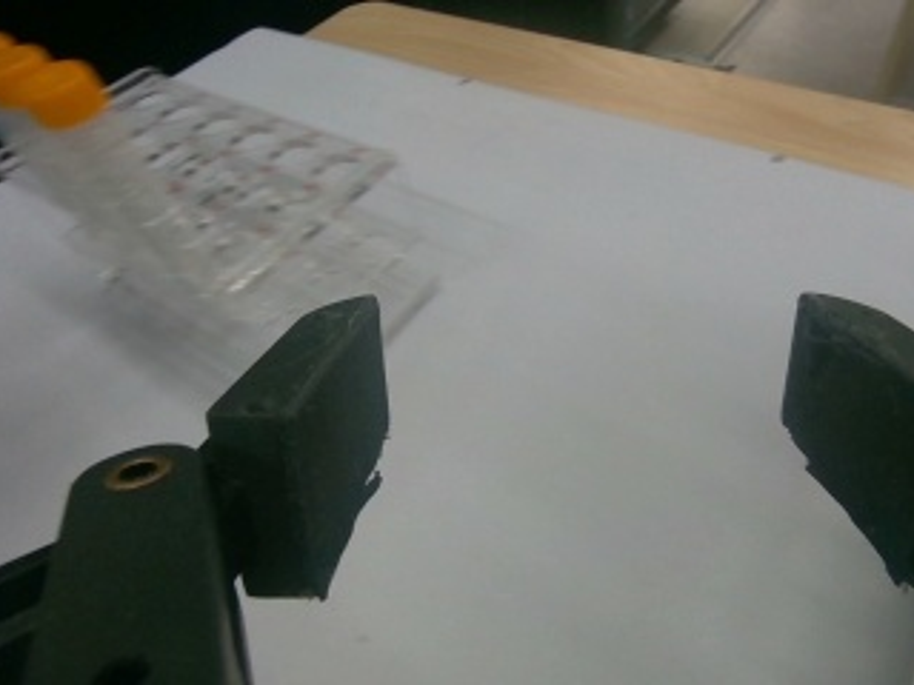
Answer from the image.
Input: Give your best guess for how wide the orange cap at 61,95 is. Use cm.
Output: 2.3cm.
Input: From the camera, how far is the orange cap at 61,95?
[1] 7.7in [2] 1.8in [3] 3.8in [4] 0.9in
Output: 1
